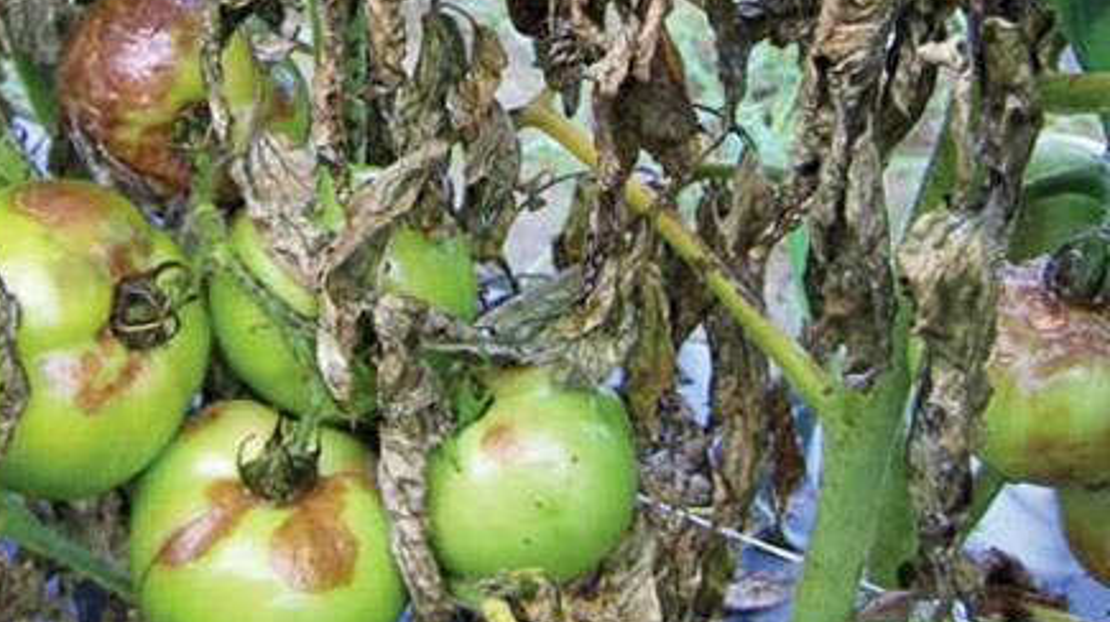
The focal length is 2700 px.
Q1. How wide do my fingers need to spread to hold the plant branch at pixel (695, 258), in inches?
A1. Roughly 0.2 inches.

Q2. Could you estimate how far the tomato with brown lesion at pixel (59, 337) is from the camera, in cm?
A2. Around 67.1 centimetres.

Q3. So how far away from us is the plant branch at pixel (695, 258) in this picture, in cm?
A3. 68.0 centimetres or so.

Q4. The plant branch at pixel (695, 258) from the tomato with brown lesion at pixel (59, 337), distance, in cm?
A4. 16.0 centimetres

